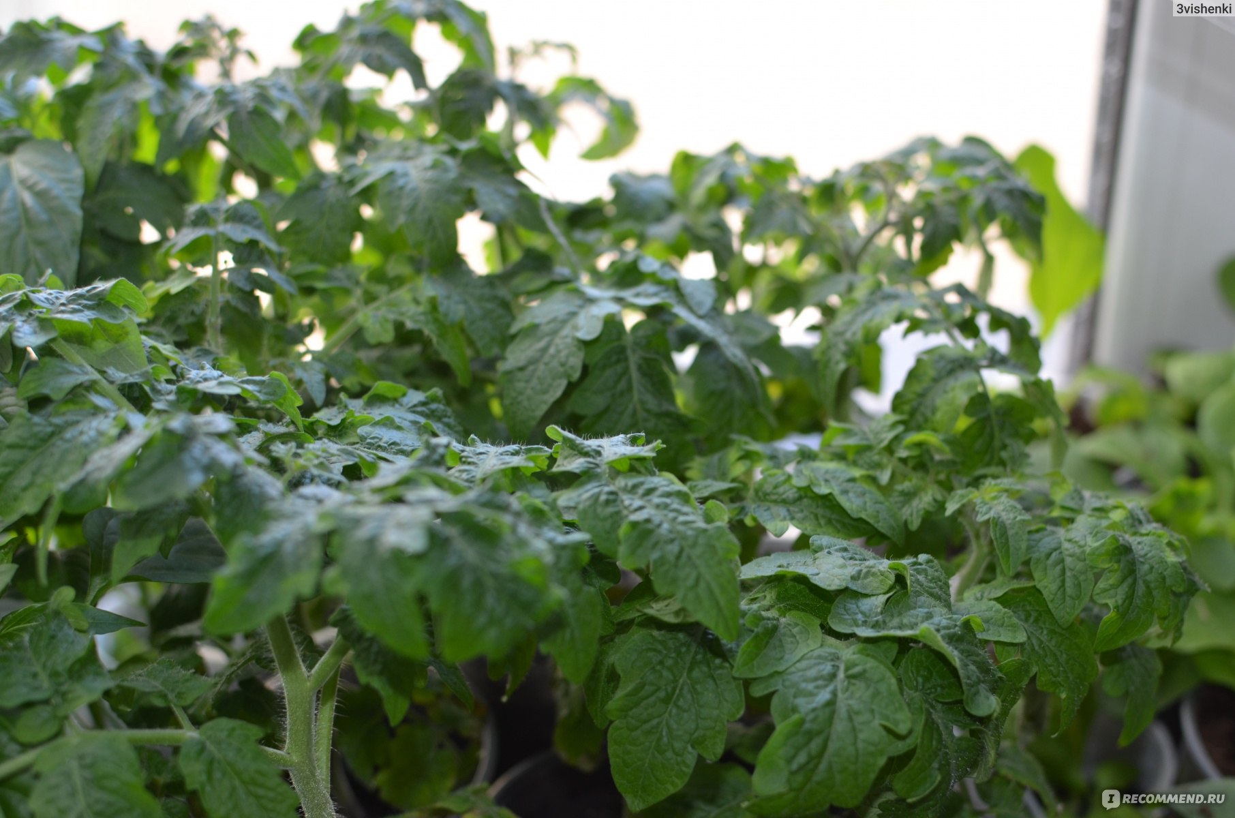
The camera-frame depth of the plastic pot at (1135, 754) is 0.807 meters.
